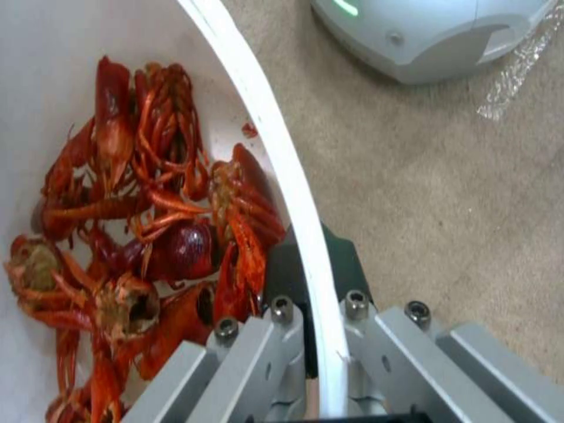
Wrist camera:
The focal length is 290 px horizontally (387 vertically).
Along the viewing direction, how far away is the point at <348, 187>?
Around 0.722 metres.
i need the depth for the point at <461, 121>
I'd say 0.643 metres.
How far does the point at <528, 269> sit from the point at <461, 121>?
Roughly 0.281 metres in a straight line.
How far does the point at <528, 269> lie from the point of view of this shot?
Maybe 0.627 metres.
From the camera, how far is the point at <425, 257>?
0.687 metres.
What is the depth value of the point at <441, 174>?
That's 0.660 metres.
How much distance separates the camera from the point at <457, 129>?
Depth: 0.645 metres.
